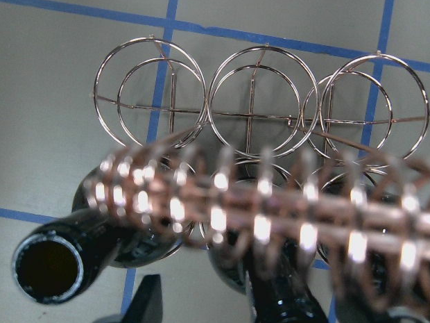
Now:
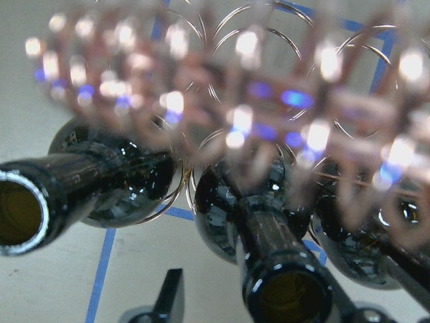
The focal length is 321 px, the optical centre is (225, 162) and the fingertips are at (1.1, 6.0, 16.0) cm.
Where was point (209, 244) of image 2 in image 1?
[222, 277]
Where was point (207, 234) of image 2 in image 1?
[220, 269]
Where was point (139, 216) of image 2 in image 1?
[158, 254]
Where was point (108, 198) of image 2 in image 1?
[130, 241]
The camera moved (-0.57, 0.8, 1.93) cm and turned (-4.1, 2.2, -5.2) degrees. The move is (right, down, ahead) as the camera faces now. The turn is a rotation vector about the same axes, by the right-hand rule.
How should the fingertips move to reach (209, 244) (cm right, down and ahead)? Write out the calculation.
Same point in image 1: (222, 277)
Lens distortion: small
With the camera's turn undone = (222, 277) rotated by (4.1, -2.2, 5.2) degrees = (201, 251)
Parallax in x = 201 - 209 = -8 px, too small to triangulate
Depth by eye ≈ 19.6 cm
Right of the camera = (x - centre x) × depth / focal length = (209 - 225) × 19.6 / 321 = -1.0 cm
Down from the camera = (y - centre y) × depth / focal length = (244 - 162) × 19.6 / 321 = 5.0 cm
Offset = (right, down, depth) - fingertips = (-1.0, 5.0, 19.6) - (1.1, 6.0, 16.0) = (-2.1, -1.0, 3.6) cm
Would closing now pinch that exact spot? no
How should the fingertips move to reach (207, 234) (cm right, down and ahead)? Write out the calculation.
Same point in image 1: (220, 269)
Lens distortion: small
With the camera's turn undone = (220, 269) rotated by (4.1, -2.2, 5.2) degrees = (199, 243)
Parallax in y = 243 - 234 = 9 px, too small to triangulate
Depth by eye ≈ 19.3 cm
Right of the camera = (x - centre x) × depth / focal length = (207 - 225) × 19.3 / 321 = -1.1 cm
Down from the camera = (y - centre y) × depth / focal length = (234 - 162) × 19.3 / 321 = 4.3 cm
Offset = (right, down, depth) - fingertips = (-1.1, 4.3, 19.3) - (1.1, 6.0, 16.0) = (-2.2, -1.7, 3.3) cm
Would closing now pinch that exact spot? no
